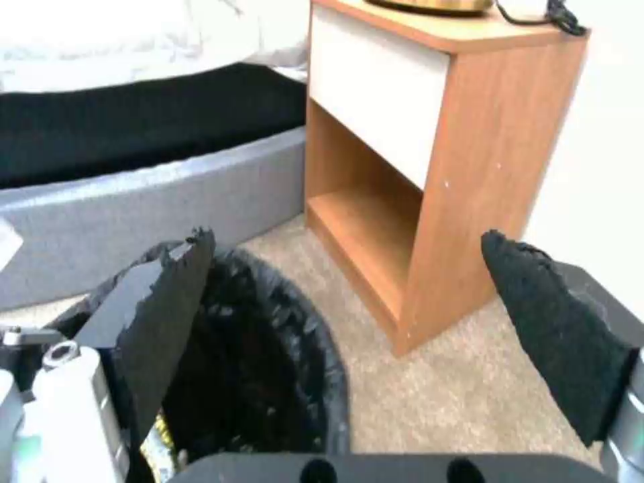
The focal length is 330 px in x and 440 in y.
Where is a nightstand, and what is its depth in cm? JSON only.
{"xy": [435, 115], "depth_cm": 44.8}
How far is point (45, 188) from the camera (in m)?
0.613
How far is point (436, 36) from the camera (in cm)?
40.7
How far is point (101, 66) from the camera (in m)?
0.566
